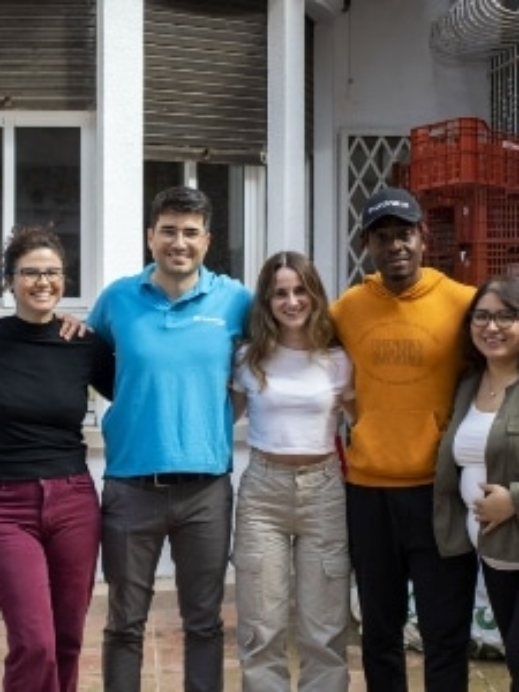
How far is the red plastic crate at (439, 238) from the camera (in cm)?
762.5
